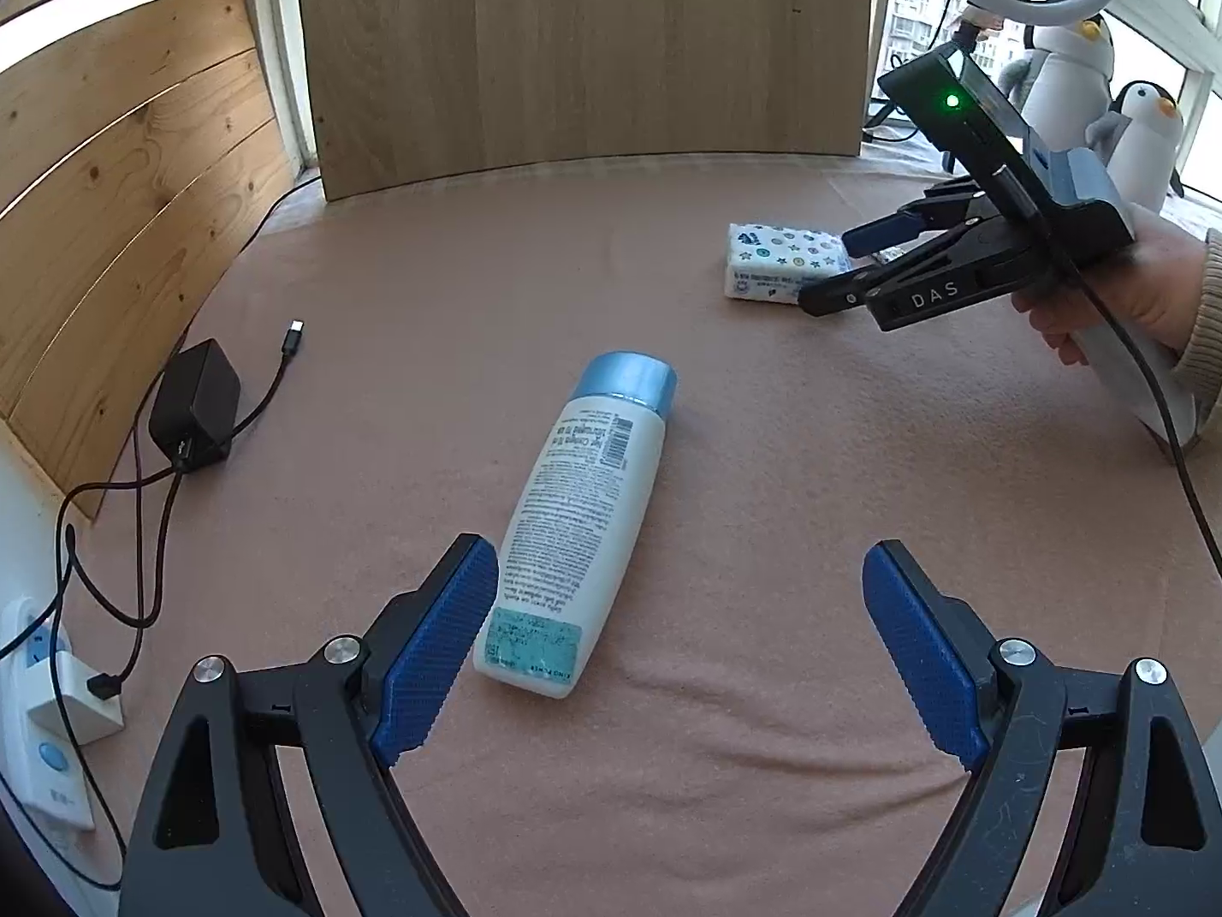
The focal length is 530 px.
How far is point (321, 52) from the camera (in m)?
0.324
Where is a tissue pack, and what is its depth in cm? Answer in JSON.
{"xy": [777, 260], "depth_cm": 29.3}
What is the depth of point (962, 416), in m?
0.251
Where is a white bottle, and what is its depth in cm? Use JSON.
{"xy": [584, 521], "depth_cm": 17.5}
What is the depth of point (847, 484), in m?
0.221
